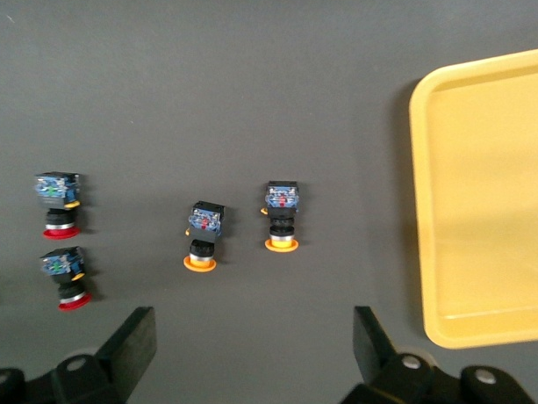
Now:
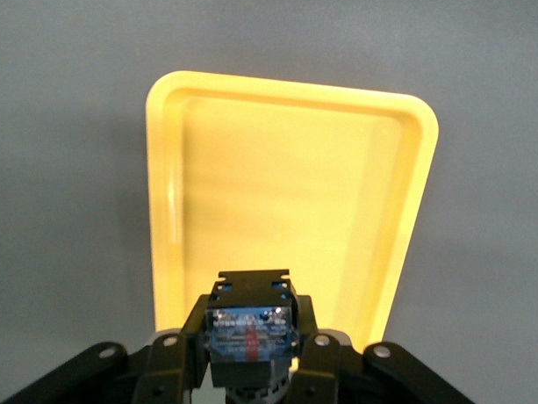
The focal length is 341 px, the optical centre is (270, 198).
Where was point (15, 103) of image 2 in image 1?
[264, 146]
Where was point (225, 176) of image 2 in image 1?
[469, 158]
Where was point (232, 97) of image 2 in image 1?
[472, 82]
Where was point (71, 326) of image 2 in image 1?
[321, 349]
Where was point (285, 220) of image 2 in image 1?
[532, 184]
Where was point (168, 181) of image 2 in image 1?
[428, 174]
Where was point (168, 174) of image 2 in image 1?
[427, 168]
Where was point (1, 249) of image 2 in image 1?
[252, 288]
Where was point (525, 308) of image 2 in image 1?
out of view
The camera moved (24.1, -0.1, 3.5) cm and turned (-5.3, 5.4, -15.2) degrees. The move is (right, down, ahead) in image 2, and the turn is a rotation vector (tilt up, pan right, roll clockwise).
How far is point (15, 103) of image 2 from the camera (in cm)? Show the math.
Match in image 1: (264, 146)
Lens distortion: small
Without the rotation = (264, 146) rotated by (5.3, -5.4, 15.2) degrees = (250, 109)
Parallax in x = 250 - 15 = 235 px
Pixels from centre = 250 - 270 = -20 px
Depth = (focal length · move right - pixels from centre · move ahead) / parallax = (341 · 24.1 - (-20) · 3.5) / 235 = (8218.1 - (-70)) / 235 = 8288.1 / 235 = 35.3 cm
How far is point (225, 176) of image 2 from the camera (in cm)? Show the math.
Match in image 1: (469, 158)
Lens distortion: small
Without the rotation = (469, 158) rotated by (5.3, -5.4, 15.2) degrees = (437, 176)
Parallax in x = 437 - 225 = 212 px
Pixels from centre = 437 - 270 = 167 px
Depth = (focal length · move right - pixels from centre · move ahead) / parallax = (341 · 24.1 - 167 · 3.5) / 212 = (8218.1 - 584.5) / 212 = 7633.6 / 212 = 36.0 cm
